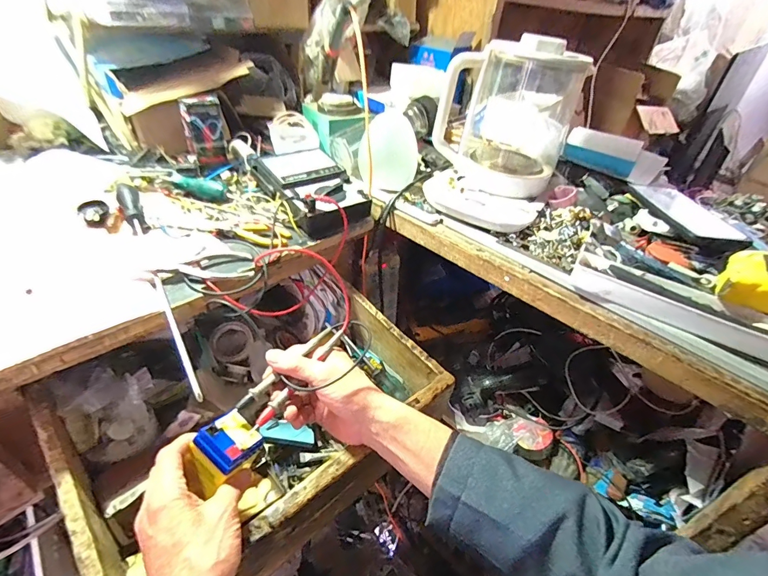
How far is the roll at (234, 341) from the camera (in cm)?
58.5
